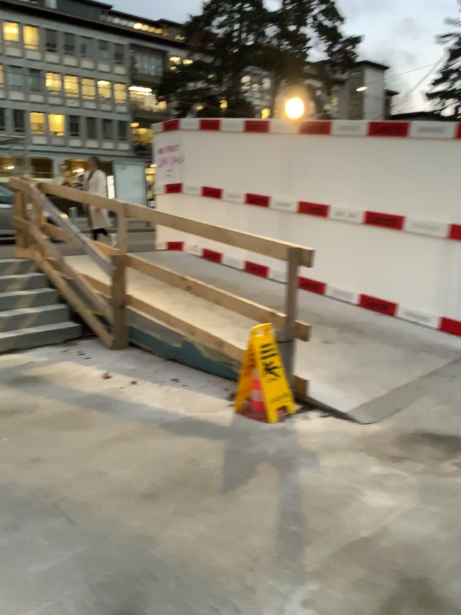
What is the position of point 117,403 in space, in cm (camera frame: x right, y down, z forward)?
(-83, 77, 380)

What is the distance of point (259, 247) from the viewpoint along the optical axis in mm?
3775

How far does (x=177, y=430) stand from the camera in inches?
130

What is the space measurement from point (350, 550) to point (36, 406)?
257 cm

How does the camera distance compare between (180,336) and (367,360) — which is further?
(180,336)

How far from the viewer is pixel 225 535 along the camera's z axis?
2209 mm

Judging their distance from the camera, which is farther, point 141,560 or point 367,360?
point 367,360

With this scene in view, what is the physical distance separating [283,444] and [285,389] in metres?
0.50

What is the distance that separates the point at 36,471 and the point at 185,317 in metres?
2.26

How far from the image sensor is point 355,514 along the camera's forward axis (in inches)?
93.0

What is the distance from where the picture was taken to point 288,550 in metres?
2.12

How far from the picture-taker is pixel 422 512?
2385 millimetres

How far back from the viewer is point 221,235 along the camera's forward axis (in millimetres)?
4121

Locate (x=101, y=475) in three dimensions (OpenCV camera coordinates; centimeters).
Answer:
(-69, 93, 272)

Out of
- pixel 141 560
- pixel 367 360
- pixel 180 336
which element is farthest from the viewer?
pixel 180 336

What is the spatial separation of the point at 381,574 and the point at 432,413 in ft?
5.56

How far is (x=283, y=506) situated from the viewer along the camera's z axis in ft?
7.95

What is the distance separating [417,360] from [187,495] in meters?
2.67

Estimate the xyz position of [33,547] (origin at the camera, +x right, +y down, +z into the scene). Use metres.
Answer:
(-0.83, 1.04, 2.15)

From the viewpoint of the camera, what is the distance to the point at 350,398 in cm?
364

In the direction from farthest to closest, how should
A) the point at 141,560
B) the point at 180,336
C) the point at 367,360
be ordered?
the point at 180,336 > the point at 367,360 > the point at 141,560

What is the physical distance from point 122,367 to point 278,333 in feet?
5.87
